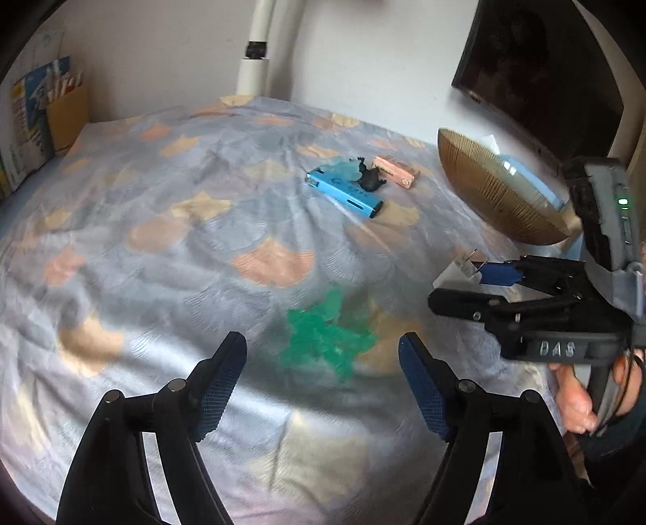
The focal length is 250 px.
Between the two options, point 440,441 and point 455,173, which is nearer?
point 440,441

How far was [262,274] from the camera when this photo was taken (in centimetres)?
16.4

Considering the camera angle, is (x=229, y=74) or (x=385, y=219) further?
(x=229, y=74)

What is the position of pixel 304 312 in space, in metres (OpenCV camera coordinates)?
(-0.009, 0.026, 0.152)

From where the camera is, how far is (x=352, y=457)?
3.88 inches

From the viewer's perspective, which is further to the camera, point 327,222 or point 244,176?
point 244,176

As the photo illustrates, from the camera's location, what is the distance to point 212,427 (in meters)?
0.068

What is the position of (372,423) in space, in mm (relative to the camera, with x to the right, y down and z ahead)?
(28, 82, 112)

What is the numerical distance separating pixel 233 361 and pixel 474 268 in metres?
0.178

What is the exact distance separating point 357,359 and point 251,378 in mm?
61

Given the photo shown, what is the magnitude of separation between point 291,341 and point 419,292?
10.5cm

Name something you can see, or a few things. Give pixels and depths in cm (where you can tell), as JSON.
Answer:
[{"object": "white pole", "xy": [254, 60], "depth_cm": 26.0}, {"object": "dark screen", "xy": [537, 72]}, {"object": "green translucent toy", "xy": [323, 339], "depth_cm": 14.2}, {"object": "patterned bedspread", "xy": [161, 225], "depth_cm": 17.1}]

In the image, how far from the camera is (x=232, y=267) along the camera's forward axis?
16.3 centimetres

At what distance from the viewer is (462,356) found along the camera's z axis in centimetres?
14.9

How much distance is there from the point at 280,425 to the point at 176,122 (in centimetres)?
40.8

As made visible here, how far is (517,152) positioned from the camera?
51.3 centimetres

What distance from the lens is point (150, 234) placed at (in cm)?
16.4

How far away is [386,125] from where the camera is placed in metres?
0.460
